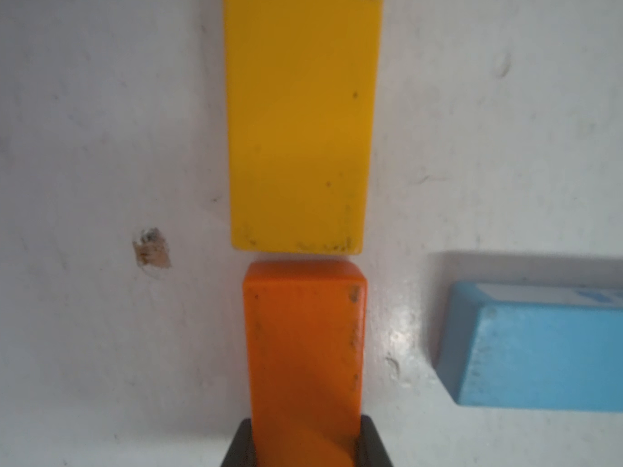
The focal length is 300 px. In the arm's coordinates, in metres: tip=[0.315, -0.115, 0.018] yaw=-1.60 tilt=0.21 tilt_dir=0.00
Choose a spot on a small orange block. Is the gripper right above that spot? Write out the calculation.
Small orange block: at (304, 365)
Going straight down, the gripper lands at: (287, 428)
Gap right in the image ≈ 0.004 m
Gap up in the image ≈ 0.032 m
Image right, in the arm's axes = (cos(yaw), sin(yaw)) = (cos(-1.60), sin(-1.60)) = (-0.029, -1.000)
Image up, in the arm's axes = (-sin(yaw), cos(yaw)) = (1.000, -0.029)
Move = gap right × image right + gap up × image up = 0.004 × (-0.029, -1.000) + 0.032 × (1.000, -0.029) = (0.032, -0.005) m
Target = tip + move = (0.315, -0.115) + (0.032, -0.005) = (0.347, -0.120) m
Length of the move = √(0.032² + (-0.005)²) = 0.032 m
Lined up (within 0.02 m)? 0.032 ≥ 0.02, so no
